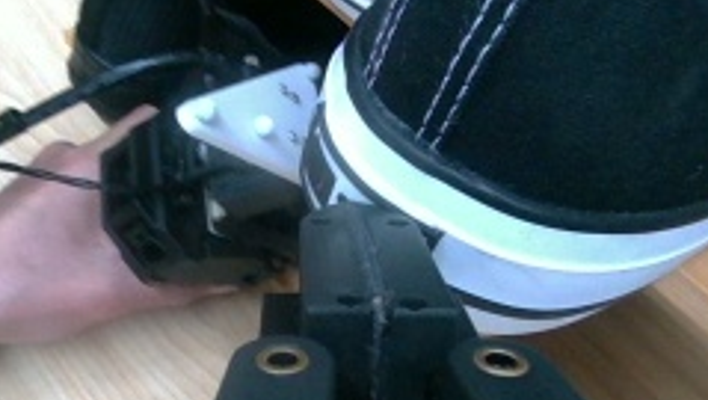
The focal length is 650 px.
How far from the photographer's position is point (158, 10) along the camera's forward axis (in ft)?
1.085

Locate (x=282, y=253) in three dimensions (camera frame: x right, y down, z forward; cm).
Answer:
(-3.2, 2.4, 28.2)

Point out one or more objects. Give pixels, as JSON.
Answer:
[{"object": "black-and-white canvas sneaker", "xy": [611, 69]}]

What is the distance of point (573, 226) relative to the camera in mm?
130

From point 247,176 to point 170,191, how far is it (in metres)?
0.030

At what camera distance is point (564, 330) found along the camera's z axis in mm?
362

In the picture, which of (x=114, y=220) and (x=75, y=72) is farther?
(x=75, y=72)

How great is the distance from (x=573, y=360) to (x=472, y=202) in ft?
0.890

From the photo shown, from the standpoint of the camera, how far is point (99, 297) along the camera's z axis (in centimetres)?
25.8

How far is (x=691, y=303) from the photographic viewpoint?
0.154m

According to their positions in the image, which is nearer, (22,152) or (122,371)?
(122,371)

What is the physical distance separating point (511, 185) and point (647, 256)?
0.109 feet

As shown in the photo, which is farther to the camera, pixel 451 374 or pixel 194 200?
pixel 194 200

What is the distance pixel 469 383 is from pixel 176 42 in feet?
1.006

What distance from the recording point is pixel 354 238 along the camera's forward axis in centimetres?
10.2

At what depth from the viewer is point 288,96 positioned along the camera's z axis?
240 mm

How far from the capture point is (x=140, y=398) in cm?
29.5

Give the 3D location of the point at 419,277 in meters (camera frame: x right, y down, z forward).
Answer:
(0.009, 0.011, 0.088)
